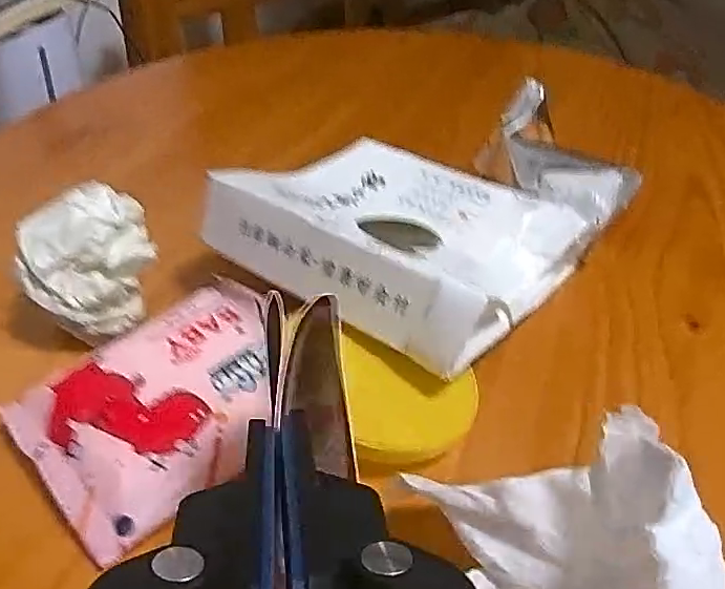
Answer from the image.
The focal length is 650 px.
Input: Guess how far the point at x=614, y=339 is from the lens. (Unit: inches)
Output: 9.9 inches.
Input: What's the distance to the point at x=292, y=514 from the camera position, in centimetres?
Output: 9.2 centimetres.
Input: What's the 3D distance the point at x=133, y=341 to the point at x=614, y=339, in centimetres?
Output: 18.8 centimetres.
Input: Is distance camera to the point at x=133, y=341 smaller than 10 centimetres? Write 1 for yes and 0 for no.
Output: 0
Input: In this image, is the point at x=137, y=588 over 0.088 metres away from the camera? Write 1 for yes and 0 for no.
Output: 0
